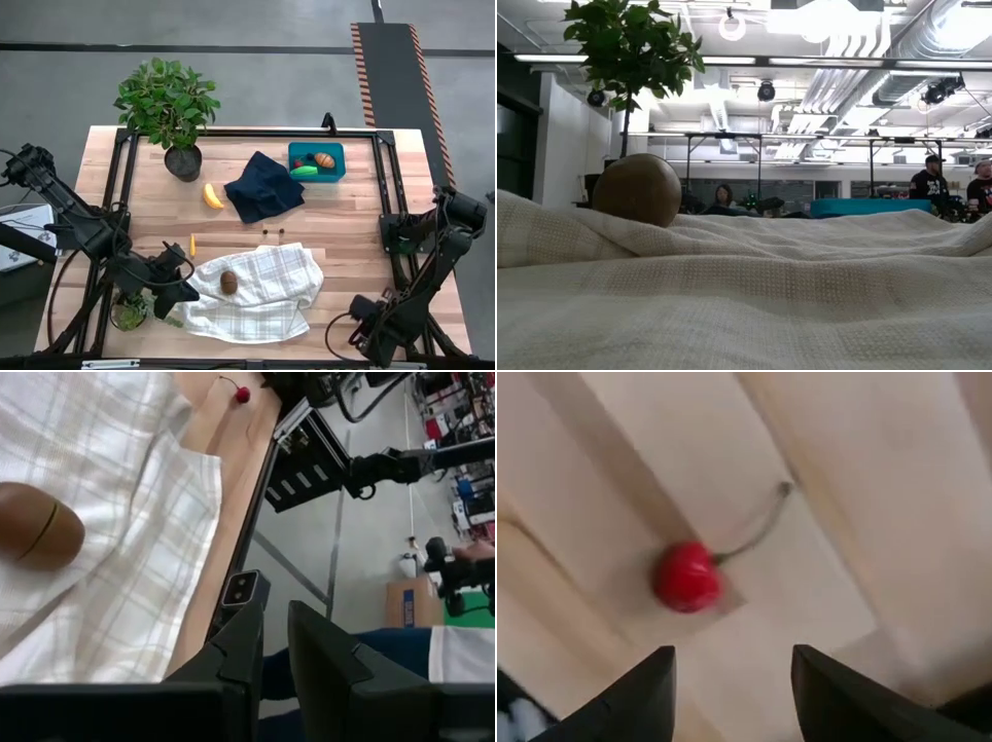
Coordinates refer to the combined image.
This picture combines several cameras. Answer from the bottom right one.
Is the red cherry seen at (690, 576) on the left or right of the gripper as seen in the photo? Left
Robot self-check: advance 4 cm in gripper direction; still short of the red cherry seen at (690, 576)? No
